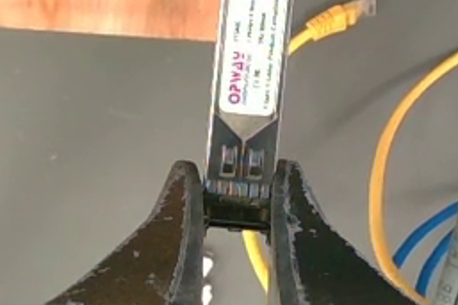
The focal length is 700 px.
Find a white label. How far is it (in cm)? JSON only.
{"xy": [252, 29], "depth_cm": 12.8}
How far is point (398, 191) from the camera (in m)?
0.428
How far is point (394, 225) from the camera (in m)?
0.430
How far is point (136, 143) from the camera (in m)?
0.411
